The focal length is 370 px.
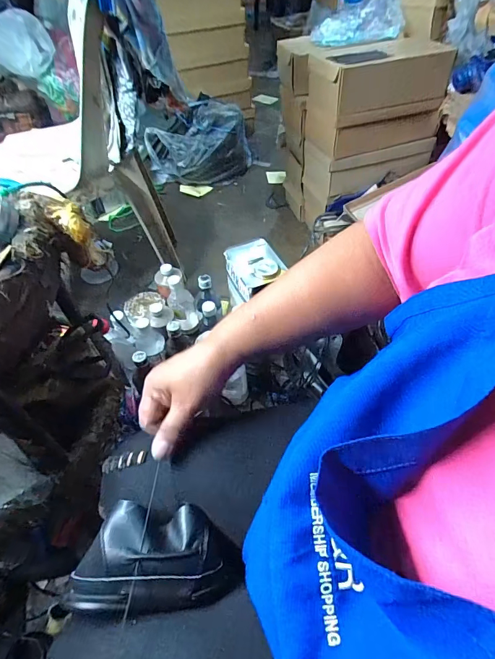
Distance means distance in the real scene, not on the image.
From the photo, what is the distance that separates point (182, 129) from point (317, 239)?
2.493 feet

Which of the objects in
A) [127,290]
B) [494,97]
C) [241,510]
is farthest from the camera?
[127,290]

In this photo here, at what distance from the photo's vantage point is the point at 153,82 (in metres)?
0.753

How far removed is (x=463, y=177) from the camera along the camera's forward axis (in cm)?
23.4

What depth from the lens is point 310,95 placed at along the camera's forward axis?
3.056 ft

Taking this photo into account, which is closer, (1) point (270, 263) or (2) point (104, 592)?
(2) point (104, 592)

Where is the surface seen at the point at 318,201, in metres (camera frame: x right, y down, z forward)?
(0.222, -0.399, 1.159)

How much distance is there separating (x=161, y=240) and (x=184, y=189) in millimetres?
564

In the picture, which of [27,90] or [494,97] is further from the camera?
[27,90]

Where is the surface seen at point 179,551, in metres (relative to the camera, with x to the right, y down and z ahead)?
(-0.056, 0.182, 0.306)

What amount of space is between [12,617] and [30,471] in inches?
13.33

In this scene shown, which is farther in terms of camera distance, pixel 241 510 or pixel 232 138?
pixel 232 138

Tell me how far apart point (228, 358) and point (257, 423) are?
0.251ft

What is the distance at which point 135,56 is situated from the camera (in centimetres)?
70.1

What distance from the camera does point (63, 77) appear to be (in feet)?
4.479

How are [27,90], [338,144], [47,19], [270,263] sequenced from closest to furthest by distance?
1. [270,263]
2. [338,144]
3. [27,90]
4. [47,19]

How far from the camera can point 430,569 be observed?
0.564 ft

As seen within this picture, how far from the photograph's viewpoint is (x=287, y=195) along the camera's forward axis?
1406 mm

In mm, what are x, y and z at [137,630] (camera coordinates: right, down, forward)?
(-85, 232, 287)

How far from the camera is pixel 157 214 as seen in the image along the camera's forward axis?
3.254 ft

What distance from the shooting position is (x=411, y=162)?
106.8 centimetres

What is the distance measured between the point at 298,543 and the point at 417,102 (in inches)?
43.71

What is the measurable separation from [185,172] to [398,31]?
2.664ft
